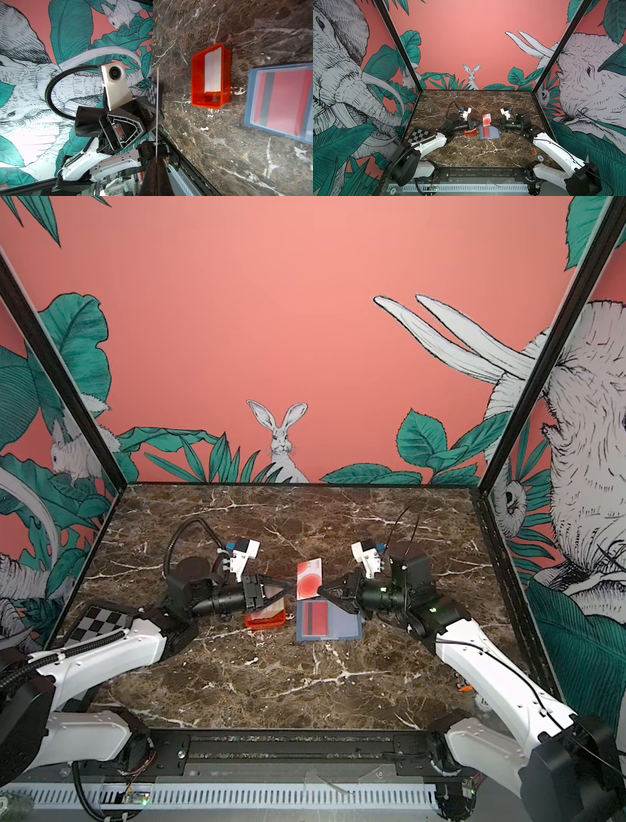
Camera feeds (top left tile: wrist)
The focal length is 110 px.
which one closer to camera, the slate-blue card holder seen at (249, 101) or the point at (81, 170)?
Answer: slate-blue card holder seen at (249, 101)
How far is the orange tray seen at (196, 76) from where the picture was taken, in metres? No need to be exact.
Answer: 0.31
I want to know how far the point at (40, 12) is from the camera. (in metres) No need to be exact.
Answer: 0.54
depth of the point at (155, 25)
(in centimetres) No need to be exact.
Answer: 64
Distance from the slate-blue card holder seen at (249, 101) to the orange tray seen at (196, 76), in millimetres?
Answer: 136
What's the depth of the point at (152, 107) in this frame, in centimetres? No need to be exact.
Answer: 17
